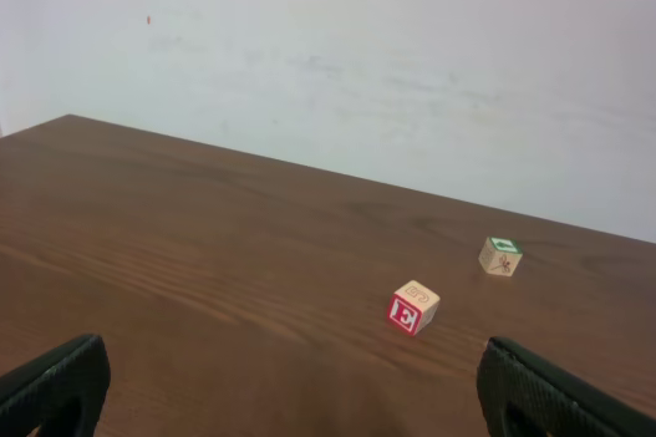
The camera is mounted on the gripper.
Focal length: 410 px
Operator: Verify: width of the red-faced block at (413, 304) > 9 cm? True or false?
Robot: false
